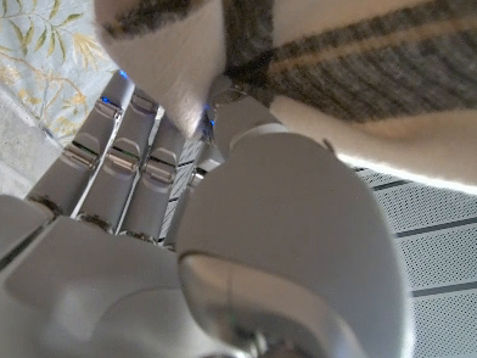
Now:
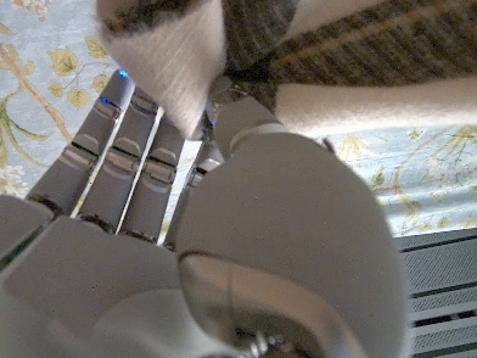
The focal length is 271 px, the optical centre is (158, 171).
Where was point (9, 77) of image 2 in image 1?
out of view
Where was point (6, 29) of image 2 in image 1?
out of view
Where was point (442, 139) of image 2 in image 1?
out of view
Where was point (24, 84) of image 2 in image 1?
out of view
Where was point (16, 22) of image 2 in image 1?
out of view
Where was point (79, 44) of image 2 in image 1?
out of view
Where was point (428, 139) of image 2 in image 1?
out of view
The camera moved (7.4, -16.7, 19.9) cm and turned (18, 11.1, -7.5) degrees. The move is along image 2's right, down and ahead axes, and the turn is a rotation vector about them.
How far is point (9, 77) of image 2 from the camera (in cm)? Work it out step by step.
Match in image 1: out of view, so can't triangulate
Estimated depth ≈ 33.2 cm
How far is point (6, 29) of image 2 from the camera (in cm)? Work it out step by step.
Match in image 1: out of view, so can't triangulate
Estimated depth ≈ 30.2 cm
